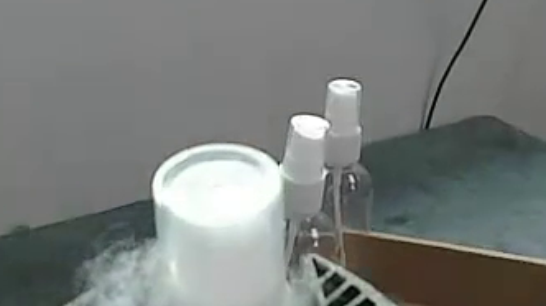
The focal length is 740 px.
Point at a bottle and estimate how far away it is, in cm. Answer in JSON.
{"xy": [351, 190], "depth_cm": 40.0}
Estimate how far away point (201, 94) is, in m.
0.581
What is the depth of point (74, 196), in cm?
54.8
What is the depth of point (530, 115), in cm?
83.5
